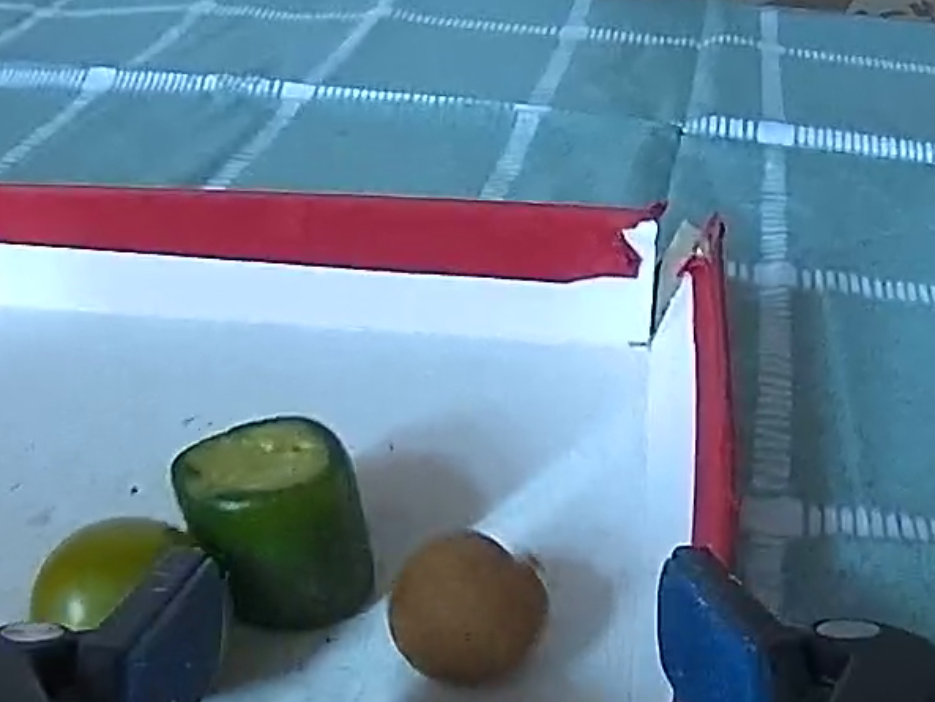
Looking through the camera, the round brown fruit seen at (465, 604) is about 19 cm away.
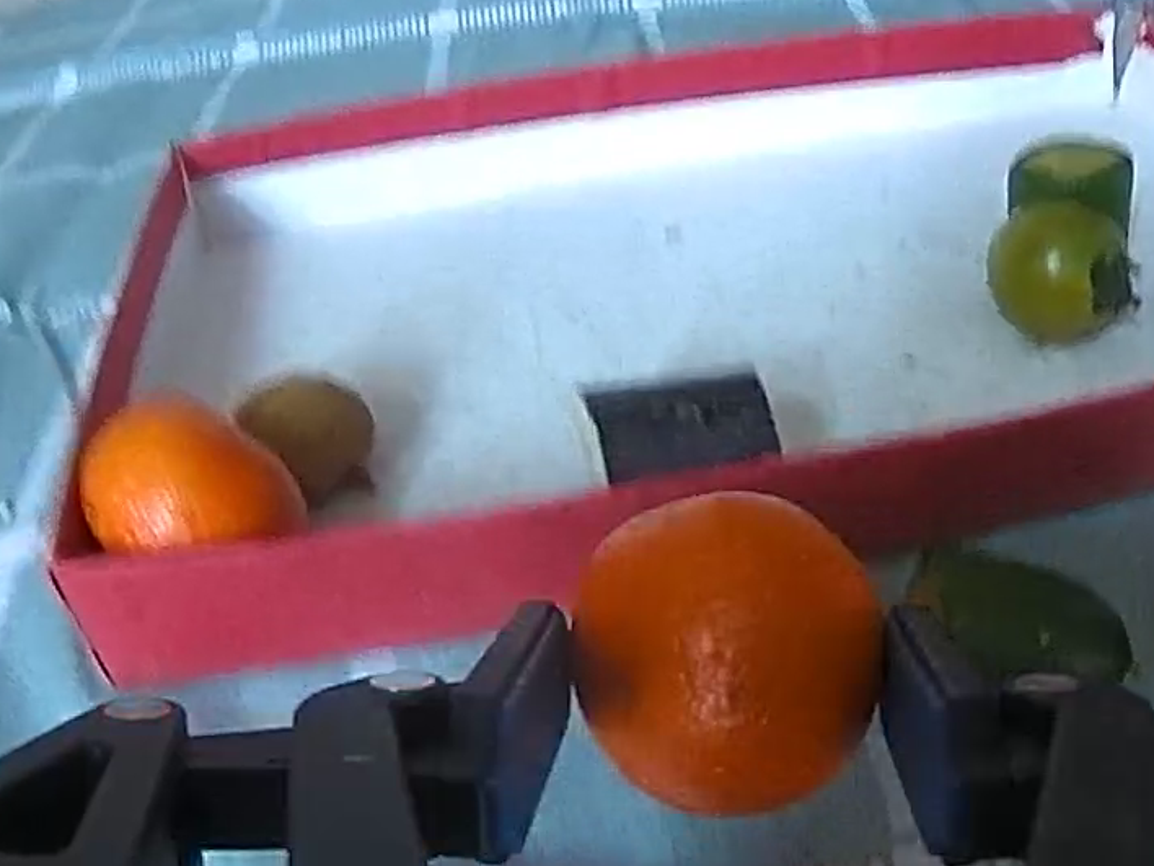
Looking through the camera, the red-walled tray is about 33 cm away.
